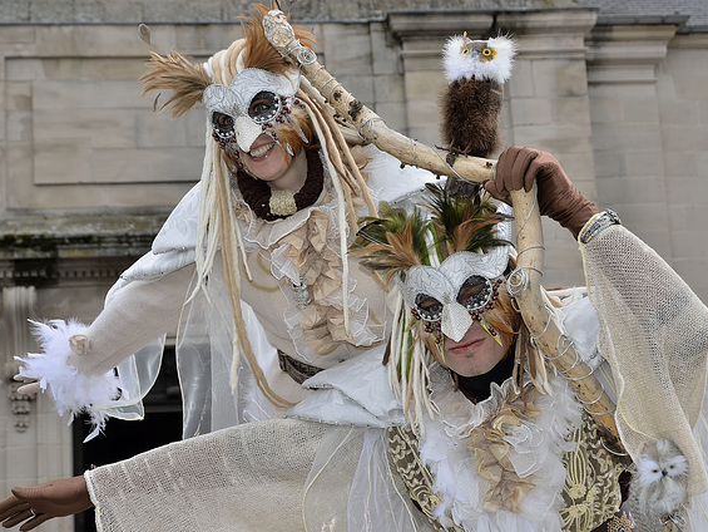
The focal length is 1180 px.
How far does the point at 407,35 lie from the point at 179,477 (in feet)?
16.6

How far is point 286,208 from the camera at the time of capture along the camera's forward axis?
166 inches

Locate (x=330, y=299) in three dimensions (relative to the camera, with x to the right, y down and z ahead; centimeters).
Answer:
(-9, 12, 423)

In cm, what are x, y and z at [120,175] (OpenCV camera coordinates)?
(-162, -63, 825)

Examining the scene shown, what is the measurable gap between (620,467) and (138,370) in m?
2.12

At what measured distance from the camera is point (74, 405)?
462 cm

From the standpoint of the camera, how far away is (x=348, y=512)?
385 centimetres

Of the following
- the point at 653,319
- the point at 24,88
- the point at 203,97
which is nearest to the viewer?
the point at 653,319

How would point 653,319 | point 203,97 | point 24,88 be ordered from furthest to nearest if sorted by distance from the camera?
point 24,88, point 203,97, point 653,319

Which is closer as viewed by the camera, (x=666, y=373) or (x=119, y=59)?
(x=666, y=373)

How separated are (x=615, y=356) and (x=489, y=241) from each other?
0.56 metres

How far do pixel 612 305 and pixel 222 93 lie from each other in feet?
5.17

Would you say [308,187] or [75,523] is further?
[75,523]

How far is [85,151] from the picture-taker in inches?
325

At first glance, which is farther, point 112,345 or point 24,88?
point 24,88

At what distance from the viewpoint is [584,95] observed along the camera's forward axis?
27.6 ft

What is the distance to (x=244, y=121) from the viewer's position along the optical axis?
13.5 ft

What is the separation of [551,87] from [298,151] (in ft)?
14.8

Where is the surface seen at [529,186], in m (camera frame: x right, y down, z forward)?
(0.51, -0.23, 3.44)

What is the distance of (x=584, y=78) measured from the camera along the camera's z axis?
845 centimetres

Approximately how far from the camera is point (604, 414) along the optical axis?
3705 millimetres

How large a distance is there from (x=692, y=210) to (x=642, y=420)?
5.60 metres

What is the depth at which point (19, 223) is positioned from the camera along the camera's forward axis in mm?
8076
